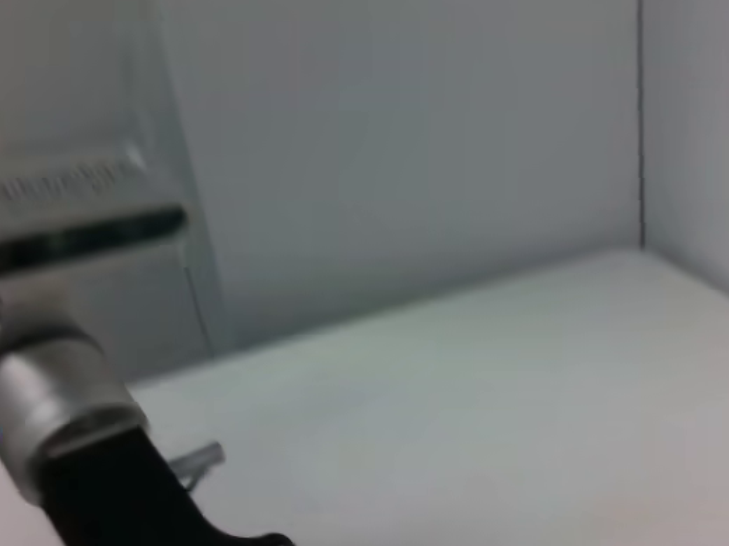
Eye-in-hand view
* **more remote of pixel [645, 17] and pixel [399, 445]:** Pixel [645, 17].
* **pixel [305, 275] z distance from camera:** 75 cm.
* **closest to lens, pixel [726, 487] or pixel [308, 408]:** Pixel [726, 487].
